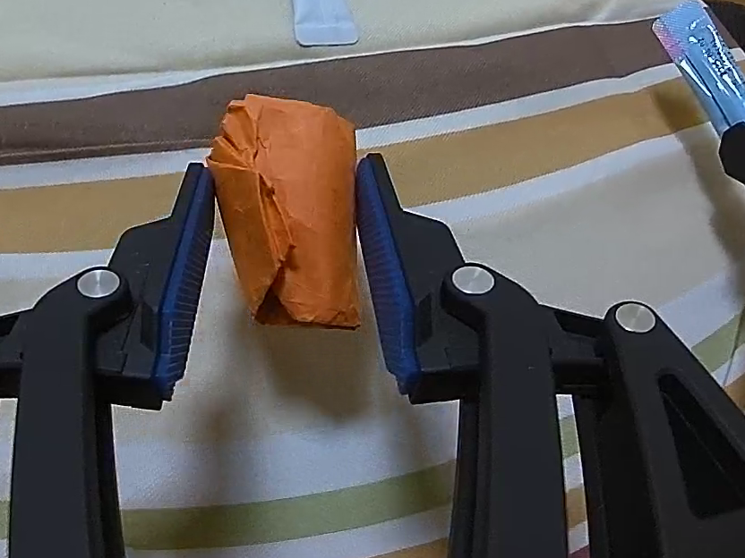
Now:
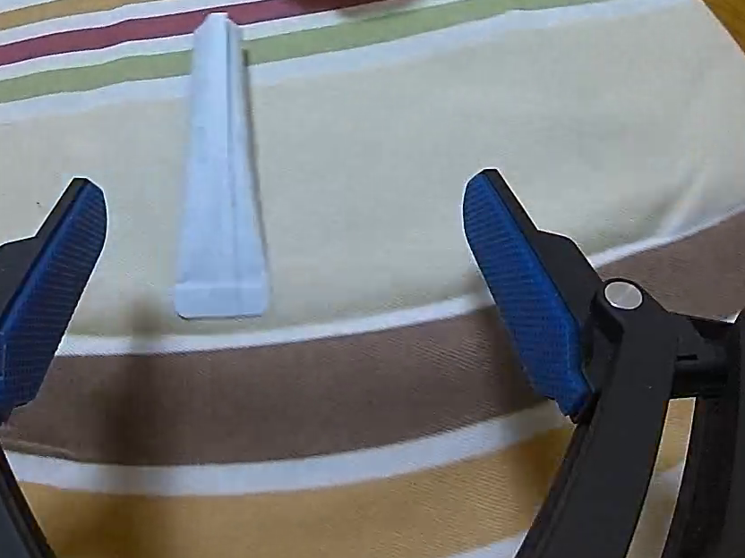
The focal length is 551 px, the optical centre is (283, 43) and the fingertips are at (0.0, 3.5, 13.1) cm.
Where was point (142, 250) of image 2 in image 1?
[263, 17]
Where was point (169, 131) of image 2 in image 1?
out of view
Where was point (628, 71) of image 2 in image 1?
out of view
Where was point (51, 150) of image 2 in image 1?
out of view
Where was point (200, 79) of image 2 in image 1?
out of view
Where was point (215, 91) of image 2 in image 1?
out of view
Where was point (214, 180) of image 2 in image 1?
out of view
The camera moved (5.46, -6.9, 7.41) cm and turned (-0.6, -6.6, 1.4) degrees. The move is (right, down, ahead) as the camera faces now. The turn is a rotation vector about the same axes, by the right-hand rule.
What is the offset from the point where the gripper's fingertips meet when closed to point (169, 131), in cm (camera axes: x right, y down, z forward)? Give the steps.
Match in image 1: out of view, so can't triangulate
Depth by eye: about 16.4 cm
Right of the camera = (x - centre x) * depth / focal length = (169 - 283) * 16.4 / 551 = -3.4 cm
Down from the camera = (y - centre y) * depth / focal length = (131 - 43) * 16.4 / 551 = 2.6 cm
From the fingertips = (right, down, depth) - fingertips = (-3.4, 2.6, 16.4) - (0.0, 3.5, 13.1) = (-3.4, -0.9, 3.3) cm
Between the fingers? no
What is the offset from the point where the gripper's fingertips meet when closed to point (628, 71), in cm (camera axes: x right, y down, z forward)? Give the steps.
Match in image 1: out of view, so can't triangulate
Depth by eye: about 15.9 cm
Right of the camera: about 11.6 cm
Down from the camera: about 0.9 cm
From the fingertips = (right, down, depth) - fingertips = (11.6, 0.9, 15.9) - (0.0, 3.5, 13.1) = (11.6, -2.6, 2.8) cm
Between the fingers? no
